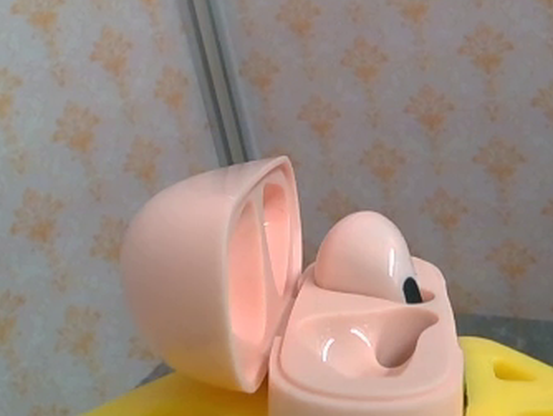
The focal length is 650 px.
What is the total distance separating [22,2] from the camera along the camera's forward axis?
61.3cm

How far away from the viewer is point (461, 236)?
75.2cm

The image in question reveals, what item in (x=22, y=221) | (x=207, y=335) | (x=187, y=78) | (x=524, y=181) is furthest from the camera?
(x=187, y=78)

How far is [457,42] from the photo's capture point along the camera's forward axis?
25.70 inches

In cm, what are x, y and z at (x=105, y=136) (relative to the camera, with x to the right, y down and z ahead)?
(-17.7, -7.6, 70.3)

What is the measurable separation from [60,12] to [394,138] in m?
0.376

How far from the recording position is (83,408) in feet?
2.293

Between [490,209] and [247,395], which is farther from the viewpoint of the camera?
[490,209]

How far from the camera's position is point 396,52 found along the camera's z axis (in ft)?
2.274

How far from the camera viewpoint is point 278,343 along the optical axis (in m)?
0.070

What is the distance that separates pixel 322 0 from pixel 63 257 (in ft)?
1.246

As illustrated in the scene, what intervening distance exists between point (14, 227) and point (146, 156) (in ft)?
0.568

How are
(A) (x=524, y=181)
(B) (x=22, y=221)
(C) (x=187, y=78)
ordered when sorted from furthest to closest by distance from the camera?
1. (C) (x=187, y=78)
2. (A) (x=524, y=181)
3. (B) (x=22, y=221)

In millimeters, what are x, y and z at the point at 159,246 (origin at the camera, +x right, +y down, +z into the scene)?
(-11, 4, 68)

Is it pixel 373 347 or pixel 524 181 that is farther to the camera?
pixel 524 181

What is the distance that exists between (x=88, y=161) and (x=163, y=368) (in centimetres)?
25.5

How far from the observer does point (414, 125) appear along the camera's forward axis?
72.1 centimetres

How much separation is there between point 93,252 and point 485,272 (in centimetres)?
43.5

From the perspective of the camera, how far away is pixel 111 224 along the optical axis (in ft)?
2.349

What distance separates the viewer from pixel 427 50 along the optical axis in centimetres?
67.4

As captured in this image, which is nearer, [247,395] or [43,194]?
[247,395]

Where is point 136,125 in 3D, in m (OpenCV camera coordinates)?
(-0.152, -0.093, 0.737)

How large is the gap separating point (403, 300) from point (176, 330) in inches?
1.13
